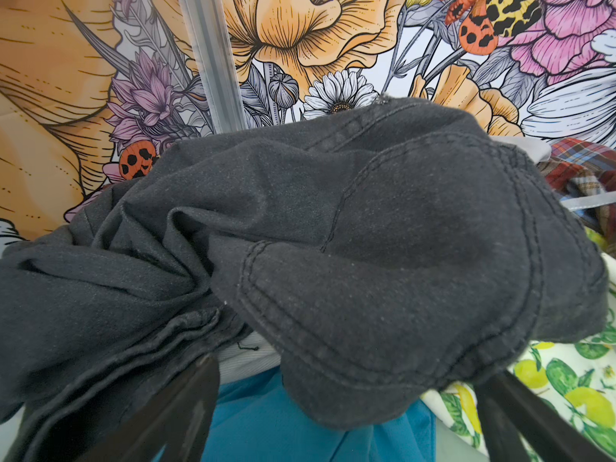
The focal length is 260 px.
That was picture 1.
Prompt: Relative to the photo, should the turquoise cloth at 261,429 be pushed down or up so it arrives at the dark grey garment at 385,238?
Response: Up.

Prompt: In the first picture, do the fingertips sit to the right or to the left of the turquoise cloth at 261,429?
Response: Right.

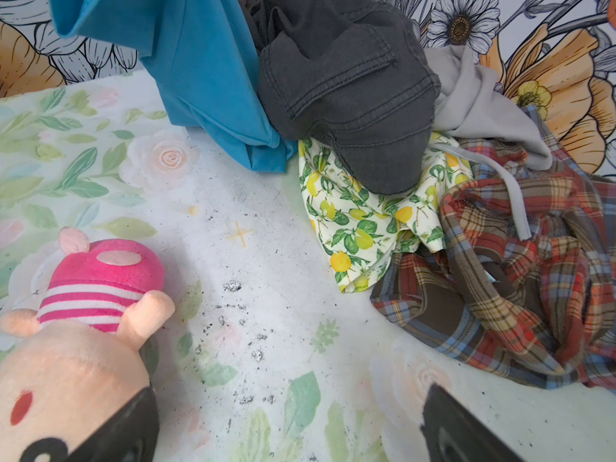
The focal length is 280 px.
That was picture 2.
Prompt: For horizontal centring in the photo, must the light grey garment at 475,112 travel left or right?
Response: Left.

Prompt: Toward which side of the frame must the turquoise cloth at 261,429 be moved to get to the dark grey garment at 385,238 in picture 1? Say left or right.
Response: Right.

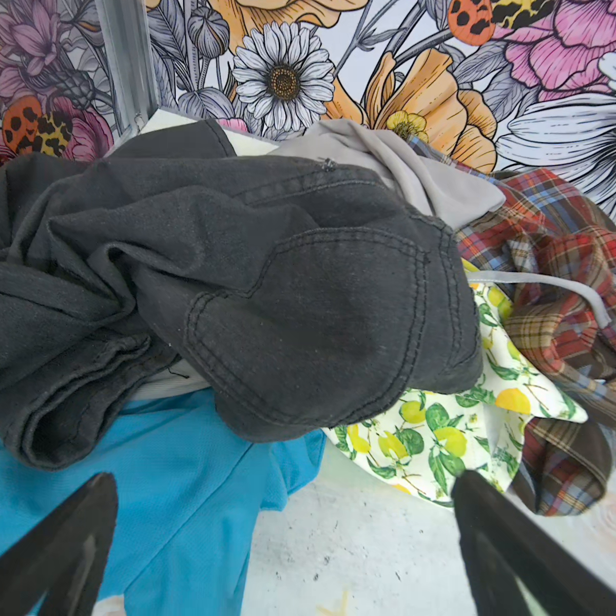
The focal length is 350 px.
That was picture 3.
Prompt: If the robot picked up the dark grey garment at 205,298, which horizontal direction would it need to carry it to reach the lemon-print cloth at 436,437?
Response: Right.

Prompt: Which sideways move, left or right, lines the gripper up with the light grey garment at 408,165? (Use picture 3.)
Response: Right.

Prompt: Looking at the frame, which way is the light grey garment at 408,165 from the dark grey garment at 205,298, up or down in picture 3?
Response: Up.

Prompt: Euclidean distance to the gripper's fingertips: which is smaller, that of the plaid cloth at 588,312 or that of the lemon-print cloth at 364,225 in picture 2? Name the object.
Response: The lemon-print cloth.

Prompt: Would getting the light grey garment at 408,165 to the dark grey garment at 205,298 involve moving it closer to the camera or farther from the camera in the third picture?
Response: Closer.

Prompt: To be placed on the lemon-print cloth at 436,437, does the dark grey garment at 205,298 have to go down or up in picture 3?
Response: Down.

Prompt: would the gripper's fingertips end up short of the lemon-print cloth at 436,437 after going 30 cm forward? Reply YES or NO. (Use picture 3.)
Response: NO.

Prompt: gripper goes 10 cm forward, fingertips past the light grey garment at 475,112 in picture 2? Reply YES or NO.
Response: NO.

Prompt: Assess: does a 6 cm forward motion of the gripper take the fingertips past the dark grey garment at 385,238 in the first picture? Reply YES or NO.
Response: YES.

